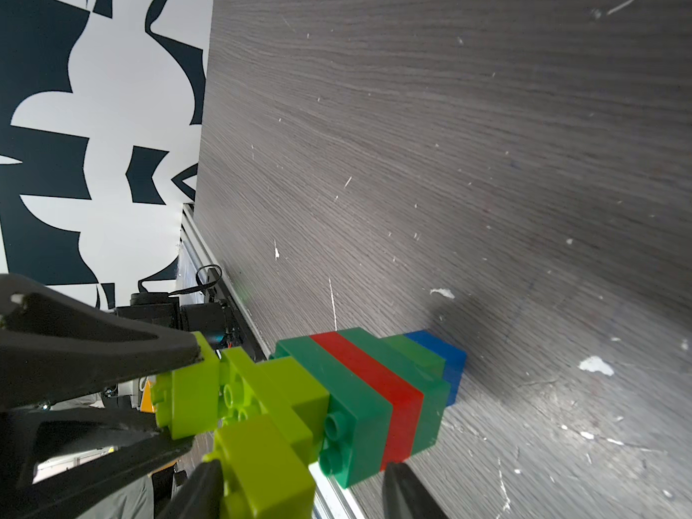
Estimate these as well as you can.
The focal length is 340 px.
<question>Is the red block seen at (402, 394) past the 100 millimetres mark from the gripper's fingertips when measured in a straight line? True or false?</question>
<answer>false</answer>
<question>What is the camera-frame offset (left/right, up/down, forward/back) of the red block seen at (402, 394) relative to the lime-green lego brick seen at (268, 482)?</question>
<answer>right 50 millimetres / up 5 millimetres / forward 54 millimetres</answer>
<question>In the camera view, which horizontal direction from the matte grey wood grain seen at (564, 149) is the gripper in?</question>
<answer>left</answer>
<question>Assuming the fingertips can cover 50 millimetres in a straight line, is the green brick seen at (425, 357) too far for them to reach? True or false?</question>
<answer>true</answer>
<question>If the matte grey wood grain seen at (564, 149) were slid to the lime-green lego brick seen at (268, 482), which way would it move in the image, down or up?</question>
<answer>down</answer>
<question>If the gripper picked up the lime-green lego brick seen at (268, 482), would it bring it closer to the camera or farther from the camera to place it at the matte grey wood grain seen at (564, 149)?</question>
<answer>farther</answer>
